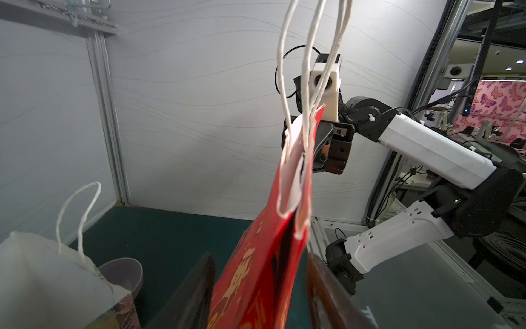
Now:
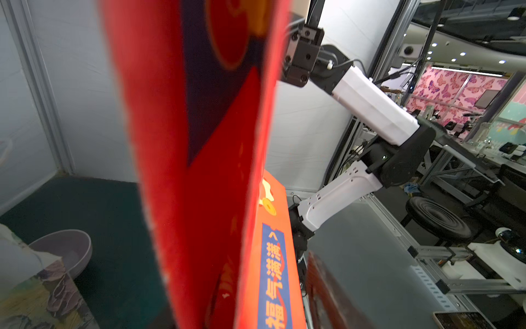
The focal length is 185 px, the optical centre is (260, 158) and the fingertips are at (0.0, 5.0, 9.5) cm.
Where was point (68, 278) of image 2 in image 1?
[134, 312]
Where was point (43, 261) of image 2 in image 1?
[115, 293]
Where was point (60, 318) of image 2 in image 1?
out of view
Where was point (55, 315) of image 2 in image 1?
out of view
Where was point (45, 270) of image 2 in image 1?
[118, 304]
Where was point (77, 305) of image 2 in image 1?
out of view
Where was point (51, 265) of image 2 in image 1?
[123, 299]
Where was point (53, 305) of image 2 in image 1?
out of view
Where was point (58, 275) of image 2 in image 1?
[127, 308]
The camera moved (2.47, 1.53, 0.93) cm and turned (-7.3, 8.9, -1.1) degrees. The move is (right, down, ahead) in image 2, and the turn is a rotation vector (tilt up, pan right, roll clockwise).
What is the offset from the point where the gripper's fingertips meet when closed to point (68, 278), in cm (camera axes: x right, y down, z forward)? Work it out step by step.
Match in image 1: (134, 312)
Lens distortion: small
Corrected for the turn = (134, 312) rotated by (7.3, -8.9, 1.1) degrees = (99, 289)
Parallax in x = 99 - 68 = 31 px
Pixels from centre = 99 - 260 = -161 px
Depth = (focal length * move right - pixels from centre * move ahead) / parallax = (185 * 2.47 - (-161) * 0.93) / 31 = (456.95 - (-149.73)) / 31 = 606.68 / 31 = 19.6 cm
Right of the camera: about -20.4 cm
Down from the camera: about 12.0 cm
From the fingertips = (right, down, depth) - fingertips = (-20.4, 12.0, 19.6) - (0.0, 5.0, 9.5) = (-20.4, 7.0, 10.1) cm
Between the fingers? no
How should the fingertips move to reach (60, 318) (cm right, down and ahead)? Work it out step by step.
Match in image 1: out of view, so can't triangulate
Depth by eye: about 20.2 cm
Right of the camera: about -22.0 cm
Down from the camera: about 16.5 cm
From the fingertips = (right, down, depth) - fingertips = (-22.0, 16.5, 20.2) - (0.0, 5.0, 9.5) = (-22.0, 11.5, 10.7) cm
Between the fingers? no
